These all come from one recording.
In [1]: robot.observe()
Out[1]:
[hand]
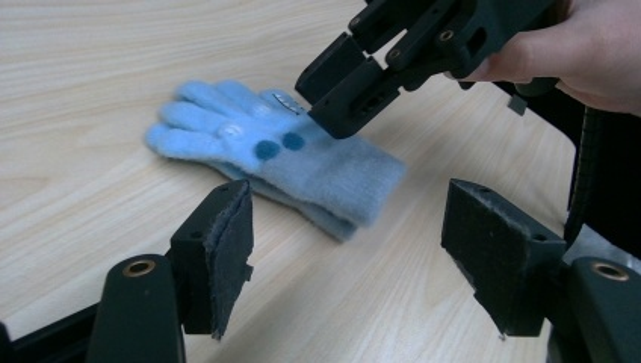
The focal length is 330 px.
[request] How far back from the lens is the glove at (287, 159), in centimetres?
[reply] 17.2
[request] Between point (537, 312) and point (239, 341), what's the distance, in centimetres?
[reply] 10.3
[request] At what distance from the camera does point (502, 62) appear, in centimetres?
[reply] 13.5
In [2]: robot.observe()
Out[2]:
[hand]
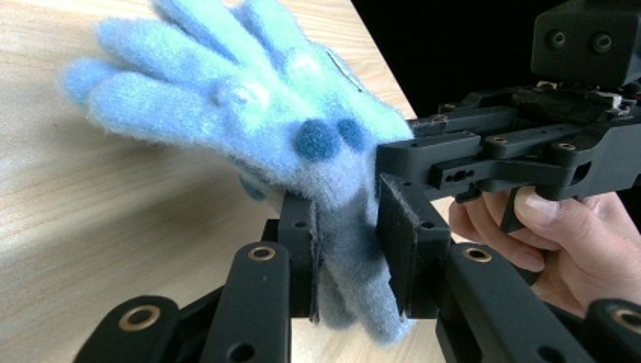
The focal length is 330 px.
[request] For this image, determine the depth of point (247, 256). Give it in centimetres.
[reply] 6.7
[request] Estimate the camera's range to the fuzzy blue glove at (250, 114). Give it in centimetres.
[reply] 8.2
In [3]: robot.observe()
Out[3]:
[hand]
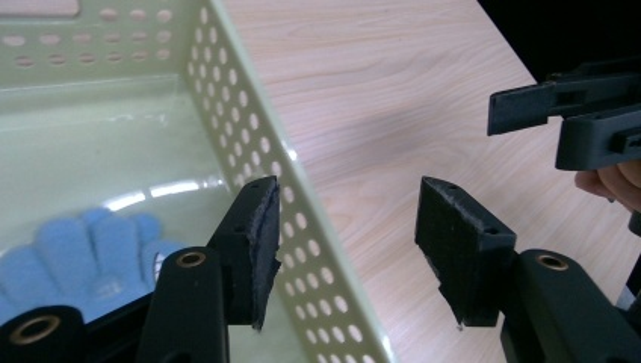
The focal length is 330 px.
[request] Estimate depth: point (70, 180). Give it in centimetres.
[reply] 18.9
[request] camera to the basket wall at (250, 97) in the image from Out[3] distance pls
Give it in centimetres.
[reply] 17.5
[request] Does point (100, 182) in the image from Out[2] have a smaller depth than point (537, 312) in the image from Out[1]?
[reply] No
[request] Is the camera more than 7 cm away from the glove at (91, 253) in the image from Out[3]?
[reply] Yes
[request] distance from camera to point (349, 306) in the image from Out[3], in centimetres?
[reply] 15.3
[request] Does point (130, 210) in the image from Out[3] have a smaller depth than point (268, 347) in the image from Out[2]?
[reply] No
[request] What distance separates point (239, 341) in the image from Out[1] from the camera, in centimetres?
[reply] 12.8
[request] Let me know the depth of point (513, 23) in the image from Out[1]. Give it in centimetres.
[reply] 12.1
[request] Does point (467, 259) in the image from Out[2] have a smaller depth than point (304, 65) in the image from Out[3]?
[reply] Yes
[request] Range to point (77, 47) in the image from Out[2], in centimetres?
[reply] 12.8
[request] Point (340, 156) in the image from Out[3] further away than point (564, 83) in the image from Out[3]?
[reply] Yes
